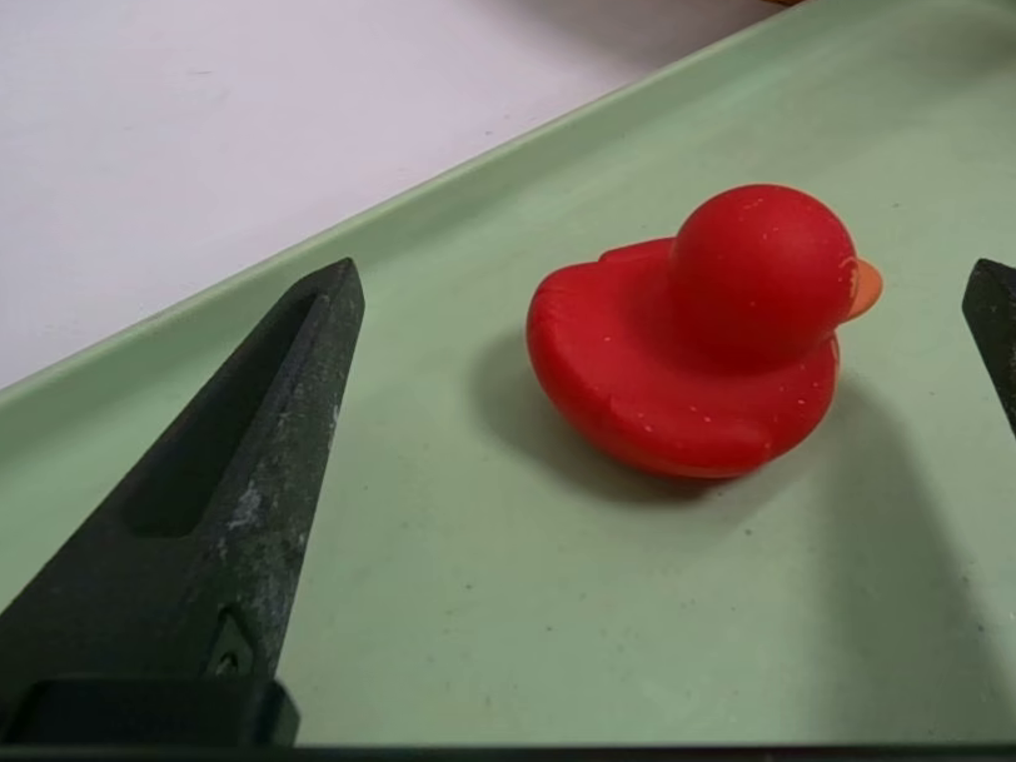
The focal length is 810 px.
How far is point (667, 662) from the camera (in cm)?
11.6
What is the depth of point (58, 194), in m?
0.186
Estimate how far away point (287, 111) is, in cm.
20.7
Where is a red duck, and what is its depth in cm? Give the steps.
Pixel: (678, 328)
Endpoints: (667, 238), (770, 458)
Size in the image = sqrt((770 - 667)**2 + (458 - 238)**2) = 243 px
Actual size ~ 3.9 cm
Depth = focal length * actual size / size in the image = 810 * 3.9 / 243 = 13.0 cm
